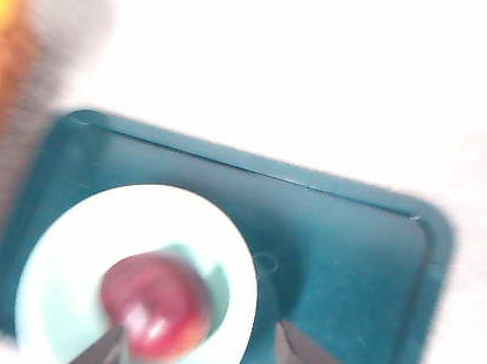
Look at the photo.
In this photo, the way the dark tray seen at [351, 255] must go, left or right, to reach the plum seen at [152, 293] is left.
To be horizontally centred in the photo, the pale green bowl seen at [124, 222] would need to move right.
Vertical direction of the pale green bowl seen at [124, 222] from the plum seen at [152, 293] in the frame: up
